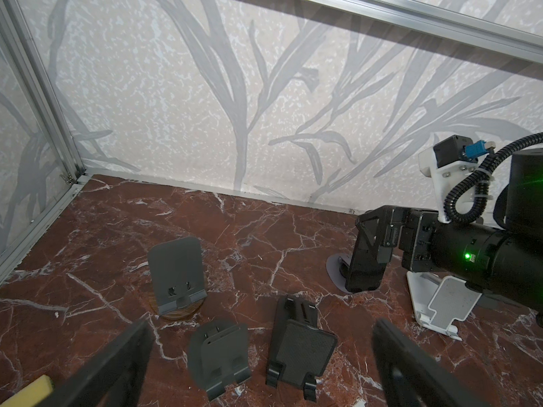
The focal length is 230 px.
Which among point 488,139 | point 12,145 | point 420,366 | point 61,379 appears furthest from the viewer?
point 488,139

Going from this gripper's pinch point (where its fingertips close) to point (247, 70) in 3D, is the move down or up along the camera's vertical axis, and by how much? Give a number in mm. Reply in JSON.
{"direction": "up", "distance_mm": 281}

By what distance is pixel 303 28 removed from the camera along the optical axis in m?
0.383

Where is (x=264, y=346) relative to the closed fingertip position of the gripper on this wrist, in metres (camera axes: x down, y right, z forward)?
(0.156, -0.007, 0.258)

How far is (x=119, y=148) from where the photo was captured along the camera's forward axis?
1.689 ft

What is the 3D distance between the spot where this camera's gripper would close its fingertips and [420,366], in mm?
55

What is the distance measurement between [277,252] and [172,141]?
330 millimetres

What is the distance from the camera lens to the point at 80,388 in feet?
0.194

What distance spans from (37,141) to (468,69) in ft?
2.752

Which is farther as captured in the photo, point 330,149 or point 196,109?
point 330,149

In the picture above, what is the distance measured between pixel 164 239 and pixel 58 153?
0.315 metres

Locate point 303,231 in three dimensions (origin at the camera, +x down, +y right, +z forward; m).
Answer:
(0.060, 0.074, 0.530)

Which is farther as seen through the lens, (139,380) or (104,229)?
(104,229)

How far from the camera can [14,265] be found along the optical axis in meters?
0.350

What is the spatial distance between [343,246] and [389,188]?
8.26 inches

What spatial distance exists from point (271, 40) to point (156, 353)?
1.619 feet

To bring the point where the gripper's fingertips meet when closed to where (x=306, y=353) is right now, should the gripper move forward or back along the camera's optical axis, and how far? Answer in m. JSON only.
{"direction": "forward", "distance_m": 0.202}

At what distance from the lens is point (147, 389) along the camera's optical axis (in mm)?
289

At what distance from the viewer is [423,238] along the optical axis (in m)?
0.262

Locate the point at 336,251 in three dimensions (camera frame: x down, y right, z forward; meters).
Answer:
(0.099, 0.143, 0.511)

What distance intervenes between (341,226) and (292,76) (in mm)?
334

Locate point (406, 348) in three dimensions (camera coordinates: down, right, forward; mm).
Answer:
(44, 44, 76)

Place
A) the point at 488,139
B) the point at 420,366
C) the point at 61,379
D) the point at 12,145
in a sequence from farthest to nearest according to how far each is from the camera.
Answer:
the point at 488,139
the point at 12,145
the point at 61,379
the point at 420,366

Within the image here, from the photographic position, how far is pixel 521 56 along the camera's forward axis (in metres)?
0.382

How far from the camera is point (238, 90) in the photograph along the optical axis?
444mm

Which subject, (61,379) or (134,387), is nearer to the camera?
(134,387)

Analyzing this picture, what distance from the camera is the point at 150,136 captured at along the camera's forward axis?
1.635 ft
